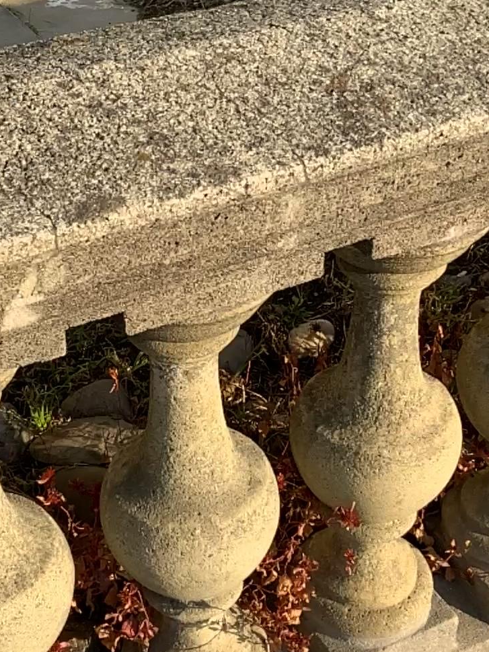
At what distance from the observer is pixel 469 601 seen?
1.49 meters

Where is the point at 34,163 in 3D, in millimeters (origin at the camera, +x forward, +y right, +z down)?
(774, -153, -119)

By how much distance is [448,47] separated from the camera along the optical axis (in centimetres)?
94

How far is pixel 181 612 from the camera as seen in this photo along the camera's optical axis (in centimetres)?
128

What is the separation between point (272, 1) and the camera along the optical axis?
1010 mm

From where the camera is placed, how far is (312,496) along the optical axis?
1308mm

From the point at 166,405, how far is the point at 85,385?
27.9 inches

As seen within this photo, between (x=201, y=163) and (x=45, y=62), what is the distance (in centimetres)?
20

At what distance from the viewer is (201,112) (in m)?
0.84

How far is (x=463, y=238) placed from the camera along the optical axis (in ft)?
3.66

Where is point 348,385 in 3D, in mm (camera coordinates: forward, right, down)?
(1252, 119, 69)

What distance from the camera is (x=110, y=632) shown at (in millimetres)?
1397

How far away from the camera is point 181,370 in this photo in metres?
1.08

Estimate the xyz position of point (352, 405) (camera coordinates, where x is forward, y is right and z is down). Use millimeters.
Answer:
(1248, 125, 92)
